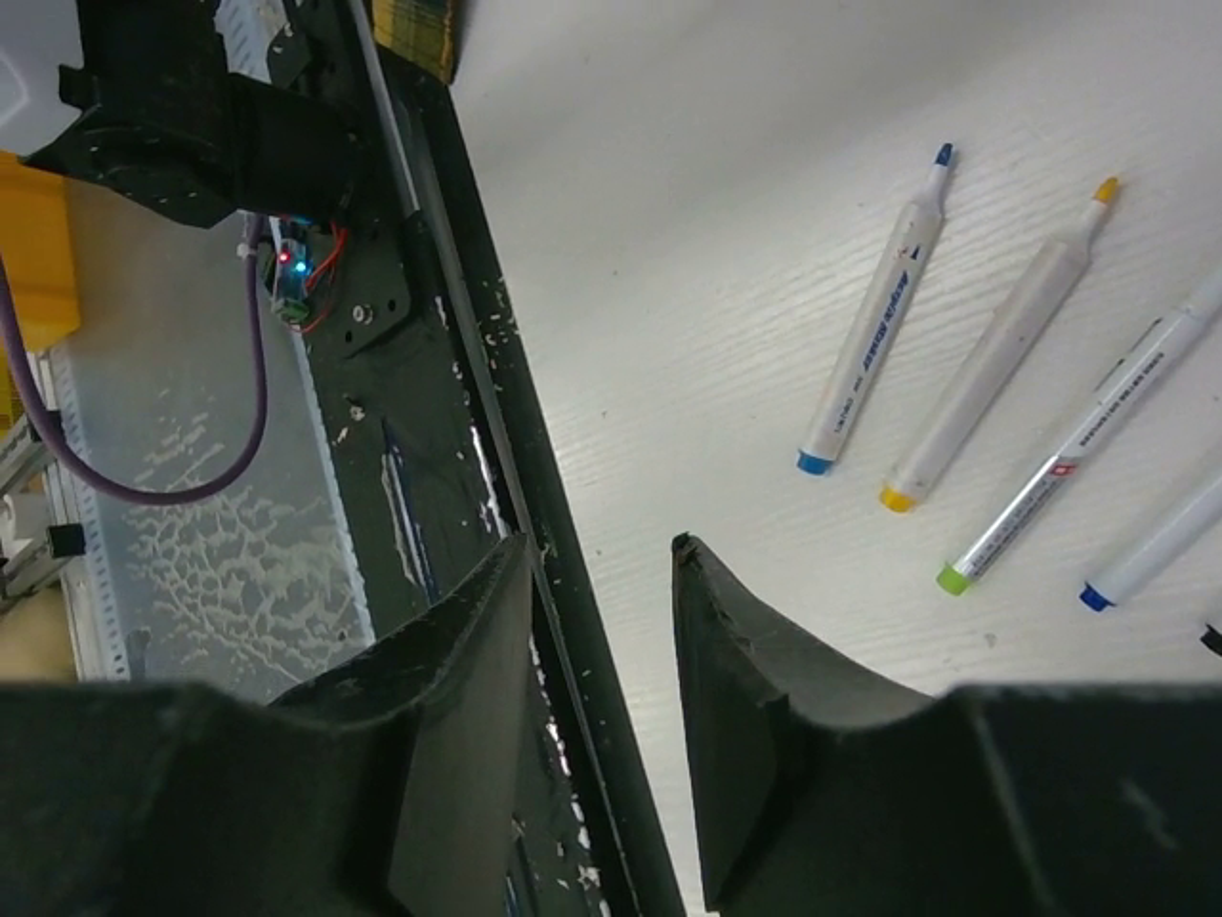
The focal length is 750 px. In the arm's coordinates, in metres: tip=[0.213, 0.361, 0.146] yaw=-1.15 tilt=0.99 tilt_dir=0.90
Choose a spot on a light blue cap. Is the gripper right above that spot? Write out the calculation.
Light blue cap: at (816, 467)
Spot straight below the gripper: (829, 492)
Error right in the picture ≈ -0.003 m
Error up in the picture ≈ 0.009 m
Picture right, in the arm's axes = (cos(yaw), sin(yaw)) = (cos(-1.15), sin(-1.15)) = (0.408, -0.913)
Picture up, in the arm's axes = (-sin(yaw), cos(yaw)) = (0.913, 0.408)
Move = error right · picture right + error up · picture up = -0.003 · (0.408, -0.913) + 0.009 · (0.913, 0.408) = (0.007, 0.006) m
Target = tip + move = (0.213, 0.361) + (0.007, 0.006) = (0.220, 0.367) m
Length of the move = √(0.007² + 0.006²) = 0.009 m
Lined up (within 0.02 m)? 0.009 < 0.02, so yes
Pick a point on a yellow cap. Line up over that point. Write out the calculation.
Yellow cap: at (888, 497)
Spot straight below the gripper: (829, 492)
Error right in the picture ≈ 0.022 m
Error up in the picture ≈ 0.000 m
Picture right, in the arm's axes = (cos(yaw), sin(yaw)) = (cos(-1.15), sin(-1.15)) = (0.408, -0.913)
Picture up, in the arm's axes = (-sin(yaw), cos(yaw)) = (0.913, 0.408)
Move = error right · picture right + error up · picture up = 0.022 · (0.408, -0.913) + 0.000 · (0.913, 0.408) = (0.009, -0.020) m
Target = tip + move = (0.213, 0.361) + (0.009, -0.020) = (0.222, 0.341) m
Length of the move = √(0.009² + (-0.020)²) = 0.022 m
Lined up before the move (within 0.02 m)? 0.022 ≥ 0.02, so no
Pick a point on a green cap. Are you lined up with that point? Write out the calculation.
Green cap: at (951, 581)
Spot straight below the gripper: (829, 492)
Error right in the picture ≈ 0.041 m
Error up in the picture ≈ -0.026 m
Picture right, in the arm's axes = (cos(yaw), sin(yaw)) = (cos(-1.15), sin(-1.15)) = (0.408, -0.913)
Picture up, in the arm's axes = (-sin(yaw), cos(yaw)) = (0.913, 0.408)
Move = error right · picture right + error up · picture up = 0.041 · (0.408, -0.913) + (-0.026) · (0.913, 0.408) = (-0.007, -0.048) m
Target = tip + move = (0.213, 0.361) + (-0.007, -0.048) = (0.206, 0.313) m
Length of the move = √((-0.007)² + (-0.048)²) = 0.049 m
Lined up (within 0.02 m)? 0.049 ≥ 0.02, so no
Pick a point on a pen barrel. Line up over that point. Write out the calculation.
Pen barrel: at (1058, 266)
Spot straight below the gripper: (829, 492)
Error right in the picture ≈ 0.068 m
Error up in the picture ≈ 0.069 m
Picture right, in the arm's axes = (cos(yaw), sin(yaw)) = (cos(-1.15), sin(-1.15)) = (0.408, -0.913)
Picture up, in the arm's axes = (-sin(yaw), cos(yaw)) = (0.913, 0.408)
Move = error right · picture right + error up · picture up = 0.068 · (0.408, -0.913) + 0.069 · (0.913, 0.408) = (0.091, -0.034) m
Target = tip + move = (0.213, 0.361) + (0.091, -0.034) = (0.304, 0.327) m
Length of the move = √(0.091² + (-0.034)²) = 0.097 m
Lined up before the move (within 0.02 m)? 0.097 ≥ 0.02, so no
